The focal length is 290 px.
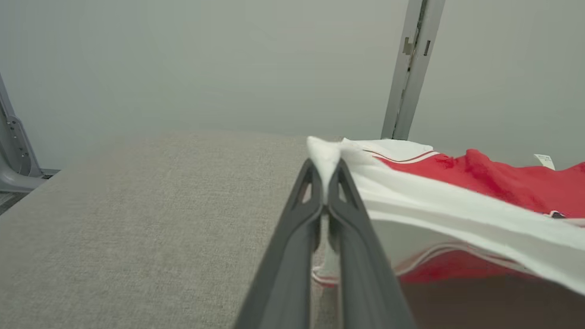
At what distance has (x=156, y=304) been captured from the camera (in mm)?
220

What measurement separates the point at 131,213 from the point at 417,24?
663mm

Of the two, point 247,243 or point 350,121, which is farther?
point 350,121

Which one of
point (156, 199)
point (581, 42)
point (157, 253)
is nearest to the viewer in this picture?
point (157, 253)

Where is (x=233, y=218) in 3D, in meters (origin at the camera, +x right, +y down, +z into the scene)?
(-0.056, 0.053, 0.294)

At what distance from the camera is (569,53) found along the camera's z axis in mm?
617

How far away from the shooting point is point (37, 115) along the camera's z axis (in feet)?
2.537

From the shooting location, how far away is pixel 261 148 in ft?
1.380

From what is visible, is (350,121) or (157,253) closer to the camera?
(157,253)

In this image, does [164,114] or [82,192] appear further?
[164,114]

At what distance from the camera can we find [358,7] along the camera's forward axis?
609 millimetres

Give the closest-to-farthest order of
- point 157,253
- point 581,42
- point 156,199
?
point 157,253 → point 156,199 → point 581,42

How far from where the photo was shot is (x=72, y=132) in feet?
2.613

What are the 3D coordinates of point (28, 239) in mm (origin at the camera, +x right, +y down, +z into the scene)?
(-240, 68, 275)

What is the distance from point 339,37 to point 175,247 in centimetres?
56.4

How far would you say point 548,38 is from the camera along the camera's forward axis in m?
0.606

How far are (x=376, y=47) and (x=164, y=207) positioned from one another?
1.864ft

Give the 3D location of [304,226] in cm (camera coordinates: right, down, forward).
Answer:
(0.4, 1.6, 7.8)

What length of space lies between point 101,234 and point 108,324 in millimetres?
96

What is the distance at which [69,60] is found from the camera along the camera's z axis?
0.697 m

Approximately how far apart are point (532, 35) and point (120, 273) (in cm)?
87.7

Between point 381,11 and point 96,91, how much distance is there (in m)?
0.710

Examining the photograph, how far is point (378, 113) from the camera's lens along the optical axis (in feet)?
2.384
